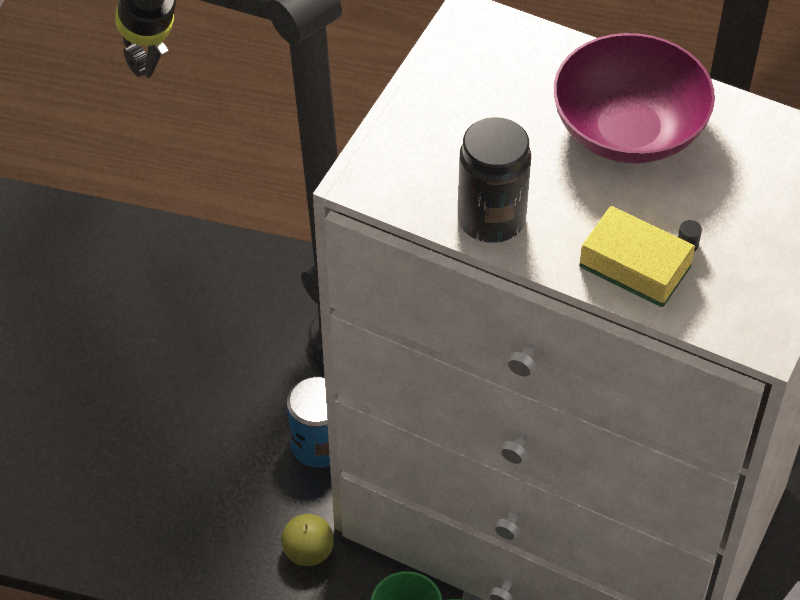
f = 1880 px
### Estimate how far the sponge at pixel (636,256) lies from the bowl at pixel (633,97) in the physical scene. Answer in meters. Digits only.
0.23

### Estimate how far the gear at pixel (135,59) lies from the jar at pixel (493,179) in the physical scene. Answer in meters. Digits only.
0.94

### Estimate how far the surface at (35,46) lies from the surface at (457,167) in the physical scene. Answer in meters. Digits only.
2.20

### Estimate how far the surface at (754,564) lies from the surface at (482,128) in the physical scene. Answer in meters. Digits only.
0.87

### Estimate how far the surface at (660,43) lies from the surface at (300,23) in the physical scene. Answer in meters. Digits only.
0.39

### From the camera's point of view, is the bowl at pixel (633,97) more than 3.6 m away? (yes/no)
no

